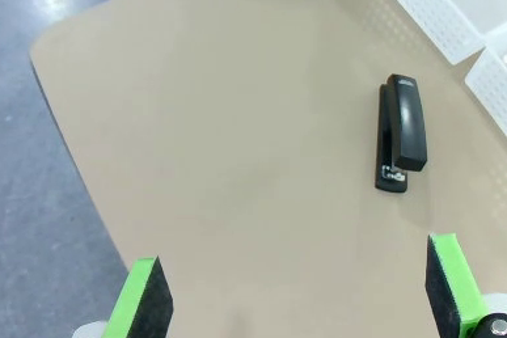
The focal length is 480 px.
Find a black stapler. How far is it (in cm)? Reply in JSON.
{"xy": [402, 135], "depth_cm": 42.5}
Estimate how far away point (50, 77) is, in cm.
46.2
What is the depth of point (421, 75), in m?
0.53
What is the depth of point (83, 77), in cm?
46.8
